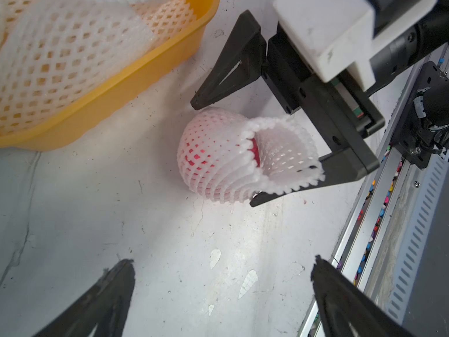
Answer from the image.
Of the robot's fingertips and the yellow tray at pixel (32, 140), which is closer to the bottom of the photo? the robot's fingertips
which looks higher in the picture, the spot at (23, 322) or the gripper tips the gripper tips
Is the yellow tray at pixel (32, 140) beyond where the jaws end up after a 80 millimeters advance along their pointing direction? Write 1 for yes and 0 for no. 0
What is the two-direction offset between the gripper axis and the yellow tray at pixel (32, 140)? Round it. 0.13 meters to the left and 0.04 meters up
